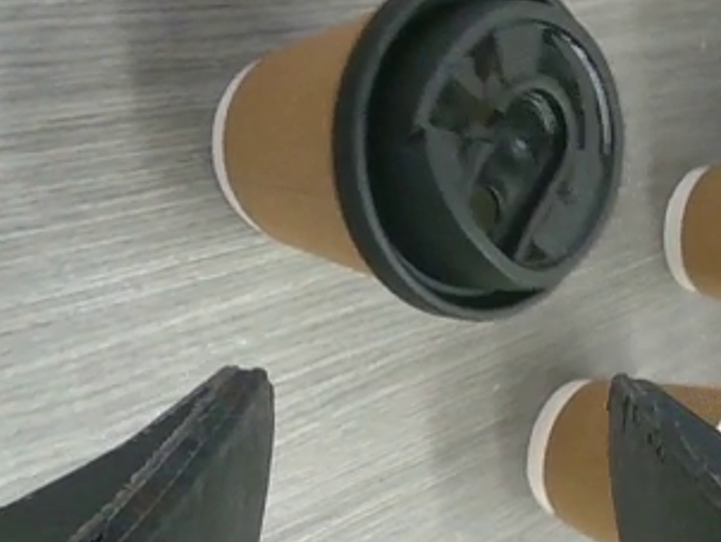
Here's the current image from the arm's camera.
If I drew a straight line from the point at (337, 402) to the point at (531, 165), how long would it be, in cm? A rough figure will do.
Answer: ~13 cm
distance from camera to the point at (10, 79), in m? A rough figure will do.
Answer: ~0.26 m
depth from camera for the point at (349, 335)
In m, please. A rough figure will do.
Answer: ~0.33 m
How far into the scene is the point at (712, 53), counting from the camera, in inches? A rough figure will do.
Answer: ~17 in
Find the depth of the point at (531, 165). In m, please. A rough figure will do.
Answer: ~0.23 m
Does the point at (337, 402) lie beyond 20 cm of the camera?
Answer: yes
